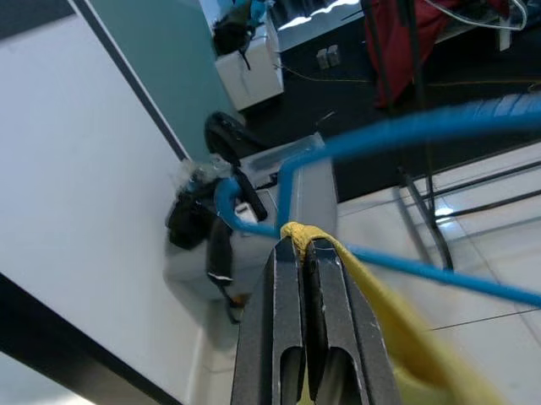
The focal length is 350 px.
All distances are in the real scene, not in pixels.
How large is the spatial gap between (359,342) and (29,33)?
41.56 inches

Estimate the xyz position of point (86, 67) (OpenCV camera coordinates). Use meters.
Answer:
(-0.523, -0.381, 0.968)

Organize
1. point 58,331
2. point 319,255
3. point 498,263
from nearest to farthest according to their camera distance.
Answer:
point 319,255
point 58,331
point 498,263

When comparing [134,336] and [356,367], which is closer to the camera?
[356,367]

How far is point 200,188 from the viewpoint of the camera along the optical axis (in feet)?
3.192

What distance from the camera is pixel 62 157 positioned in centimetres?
80.2

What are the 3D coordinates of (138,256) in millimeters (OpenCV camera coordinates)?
(-358, 148, 921)

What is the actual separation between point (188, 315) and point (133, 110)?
66.9 centimetres

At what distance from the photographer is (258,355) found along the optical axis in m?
0.068

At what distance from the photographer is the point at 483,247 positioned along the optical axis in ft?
3.381

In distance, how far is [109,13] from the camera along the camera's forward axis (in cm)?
114.4

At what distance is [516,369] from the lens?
0.794 m

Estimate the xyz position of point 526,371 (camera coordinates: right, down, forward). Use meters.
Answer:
(0.588, 0.395, 0.786)

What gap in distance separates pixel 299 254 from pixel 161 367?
3.028ft

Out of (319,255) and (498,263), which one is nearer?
(319,255)

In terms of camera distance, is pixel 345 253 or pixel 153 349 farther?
pixel 153 349

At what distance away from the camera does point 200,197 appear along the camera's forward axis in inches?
38.03

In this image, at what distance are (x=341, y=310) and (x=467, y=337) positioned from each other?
99.0 centimetres

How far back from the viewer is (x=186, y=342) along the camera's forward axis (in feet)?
3.228

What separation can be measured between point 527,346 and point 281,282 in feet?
3.334

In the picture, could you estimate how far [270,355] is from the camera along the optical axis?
0.067 metres

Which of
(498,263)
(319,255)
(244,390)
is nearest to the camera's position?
(244,390)

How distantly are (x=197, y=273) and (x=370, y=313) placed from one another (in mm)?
941
